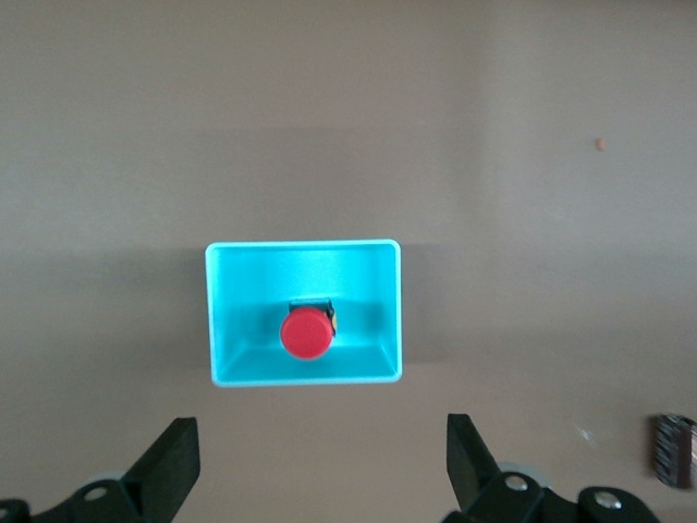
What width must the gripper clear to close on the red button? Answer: Width-wise, the red button comes in at 37mm.
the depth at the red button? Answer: The red button has a depth from the camera of 304mm.
